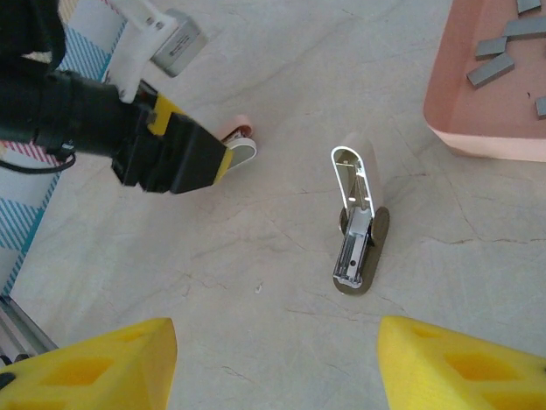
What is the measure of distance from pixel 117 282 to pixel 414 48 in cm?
40.2

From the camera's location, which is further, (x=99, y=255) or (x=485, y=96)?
(x=99, y=255)

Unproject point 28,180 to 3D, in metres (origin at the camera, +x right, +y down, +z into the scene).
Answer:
(-0.465, -0.047, 0.642)

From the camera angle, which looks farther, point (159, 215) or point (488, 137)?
point (159, 215)

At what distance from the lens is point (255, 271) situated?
0.303 metres

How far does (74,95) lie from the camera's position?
232 millimetres

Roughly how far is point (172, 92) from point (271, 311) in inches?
13.81

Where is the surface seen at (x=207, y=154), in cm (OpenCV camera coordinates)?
(-5.3, -4.1, 27.7)

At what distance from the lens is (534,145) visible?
0.186 meters

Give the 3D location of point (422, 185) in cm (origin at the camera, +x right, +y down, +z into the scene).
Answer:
(10.6, -1.4, 24.5)

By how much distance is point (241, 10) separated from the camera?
45.2cm

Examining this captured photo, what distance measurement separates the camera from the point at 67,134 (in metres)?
0.235

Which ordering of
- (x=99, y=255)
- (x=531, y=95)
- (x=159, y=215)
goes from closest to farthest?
(x=531, y=95), (x=159, y=215), (x=99, y=255)

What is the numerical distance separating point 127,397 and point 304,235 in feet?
0.750

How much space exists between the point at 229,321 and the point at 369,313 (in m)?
0.126

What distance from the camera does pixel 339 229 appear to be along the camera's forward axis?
27.1 centimetres

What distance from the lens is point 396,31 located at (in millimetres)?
299

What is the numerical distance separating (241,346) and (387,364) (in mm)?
223

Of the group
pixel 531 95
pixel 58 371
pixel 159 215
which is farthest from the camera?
pixel 159 215

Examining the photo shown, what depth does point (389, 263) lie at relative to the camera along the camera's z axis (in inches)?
9.46

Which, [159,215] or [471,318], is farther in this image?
[159,215]

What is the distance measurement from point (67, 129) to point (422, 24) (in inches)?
11.38

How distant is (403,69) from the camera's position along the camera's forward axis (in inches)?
11.16
